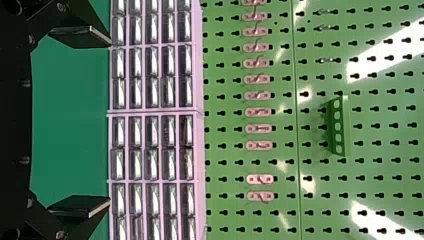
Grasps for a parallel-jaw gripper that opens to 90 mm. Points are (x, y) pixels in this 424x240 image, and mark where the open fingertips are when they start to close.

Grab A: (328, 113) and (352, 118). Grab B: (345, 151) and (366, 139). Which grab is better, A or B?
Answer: A

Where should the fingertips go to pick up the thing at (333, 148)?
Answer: [[327, 118], [353, 115]]

